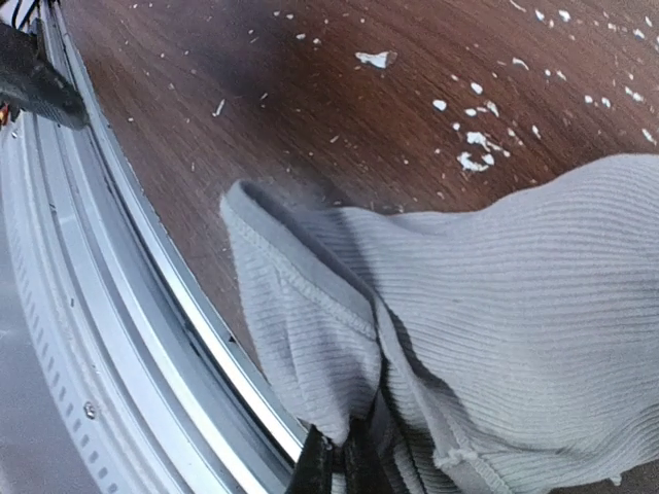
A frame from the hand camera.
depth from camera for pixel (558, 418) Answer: The depth is 0.063 meters.
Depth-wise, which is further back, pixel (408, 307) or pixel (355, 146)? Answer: The farther one is pixel (355, 146).
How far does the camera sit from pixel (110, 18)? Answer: Roughly 0.189 meters.
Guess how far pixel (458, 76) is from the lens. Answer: Maybe 0.098 meters.
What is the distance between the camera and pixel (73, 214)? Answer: Approximately 0.169 meters.
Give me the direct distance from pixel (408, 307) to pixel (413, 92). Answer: About 0.067 meters.
